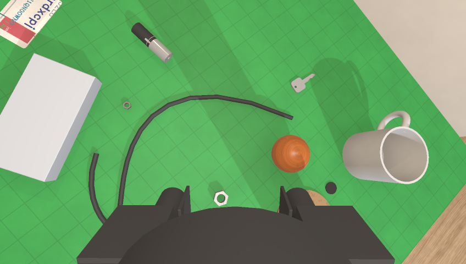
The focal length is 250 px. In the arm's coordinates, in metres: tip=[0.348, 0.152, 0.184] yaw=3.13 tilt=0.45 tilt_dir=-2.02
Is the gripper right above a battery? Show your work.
Battery: pixel (151, 42)
Going straight down, the gripper lands at: (202, 176)
Gap right in the picture ~ -0.075 m
Gap up in the picture ~ 0.193 m
Picture right, in the arm's axes = (cos(yaw), sin(yaw)) = (cos(3.13), sin(3.13)) = (-1.000, 0.012)
Picture up, in the arm's axes = (-sin(yaw), cos(yaw)) = (-0.012, -1.000)
Move = gap right * picture right + gap up * picture up = -0.075 * (-1.000, 0.012) + 0.193 * (-0.012, -1.000) = (0.073, -0.194) m
Target = tip + move = (0.348, 0.152) + (0.073, -0.194) = (0.421, -0.042) m
Length of the move = sqrt(0.073**2 + (-0.194)**2) = 0.207 m
Lined up (within 0.02 m)? 0.207 >= 0.02, so no
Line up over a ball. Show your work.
Ball: pixel (290, 153)
Going straight down, the gripper lands at: (202, 176)
Gap right in the picture ~ 0.119 m
Gap up in the picture ~ 0.031 m
Picture right, in the arm's axes = (cos(yaw), sin(yaw)) = (cos(3.13), sin(3.13)) = (-1.000, 0.012)
Picture up, in the arm's axes = (-sin(yaw), cos(yaw)) = (-0.012, -1.000)
Move = gap right * picture right + gap up * picture up = 0.119 * (-1.000, 0.012) + 0.031 * (-0.012, -1.000) = (-0.119, -0.030) m
Target = tip + move = (0.348, 0.152) + (-0.119, -0.030) = (0.229, 0.122) m
Length of the move = sqrt((-0.119)**2 + (-0.030)**2) = 0.123 m
Already lined up (within 0.02 m)? 0.123 >= 0.02, so no
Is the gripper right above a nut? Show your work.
Nut: pixel (225, 199)
Going straight down, the gripper lands at: (202, 176)
Gap right in the picture ~ 0.033 m
Gap up in the picture ~ -0.035 m
Picture right, in the arm's axes = (cos(yaw), sin(yaw)) = (cos(3.13), sin(3.13)) = (-1.000, 0.012)
Picture up, in the arm's axes = (-sin(yaw), cos(yaw)) = (-0.012, -1.000)
Move = gap right * picture right + gap up * picture up = 0.033 * (-1.000, 0.012) + (-0.035) * (-0.012, -1.000) = (-0.033, 0.035) m
Target = tip + move = (0.348, 0.152) + (-0.033, 0.035) = (0.315, 0.187) m
Length of the move = sqrt((-0.033)**2 + 0.035**2) = 0.048 m
Lined up (within 0.02 m)? 0.048 >= 0.02, so no
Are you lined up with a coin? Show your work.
Coin: pixel (331, 187)
Going straight down, the gripper lands at: (202, 176)
Gap right in the picture ~ 0.211 m
Gap up in the picture ~ -0.023 m
Picture right, in the arm's axes = (cos(yaw), sin(yaw)) = (cos(3.13), sin(3.13)) = (-1.000, 0.012)
Picture up, in the arm's axes = (-sin(yaw), cos(yaw)) = (-0.012, -1.000)
Move = gap right * picture right + gap up * picture up = 0.211 * (-1.000, 0.012) + (-0.023) * (-0.012, -1.000) = (-0.211, 0.026) m
Target = tip + move = (0.348, 0.152) + (-0.211, 0.026) = (0.137, 0.178) m
Length of the move = sqrt((-0.211)**2 + 0.026**2) = 0.213 m
Lined up (within 0.02 m)? 0.213 >= 0.02, so no
